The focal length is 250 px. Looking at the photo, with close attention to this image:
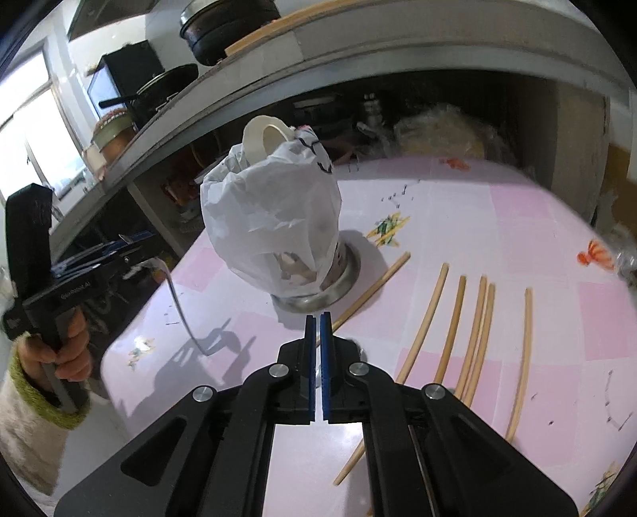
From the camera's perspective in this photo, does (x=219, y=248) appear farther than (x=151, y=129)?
No

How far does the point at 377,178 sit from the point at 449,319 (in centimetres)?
28.2

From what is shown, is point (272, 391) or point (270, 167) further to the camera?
point (270, 167)

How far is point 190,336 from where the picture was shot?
11.83 inches

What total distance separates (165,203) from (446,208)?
1107mm

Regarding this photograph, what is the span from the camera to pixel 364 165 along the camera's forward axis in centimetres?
44.0

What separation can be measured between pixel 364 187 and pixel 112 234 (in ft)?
4.923

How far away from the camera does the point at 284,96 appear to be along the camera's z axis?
0.359m

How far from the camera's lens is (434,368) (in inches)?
7.00

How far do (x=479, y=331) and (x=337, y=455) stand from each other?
0.163 meters

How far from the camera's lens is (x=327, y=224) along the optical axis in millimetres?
202

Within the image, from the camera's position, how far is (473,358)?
16.7 centimetres

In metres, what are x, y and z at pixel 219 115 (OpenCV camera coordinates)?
(-0.204, -0.312, 0.424)

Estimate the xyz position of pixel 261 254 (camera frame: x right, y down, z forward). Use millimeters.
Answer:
(-44, -6, 197)

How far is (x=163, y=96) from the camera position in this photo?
1.983 ft

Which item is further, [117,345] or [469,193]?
[117,345]

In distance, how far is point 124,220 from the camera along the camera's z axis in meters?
1.213
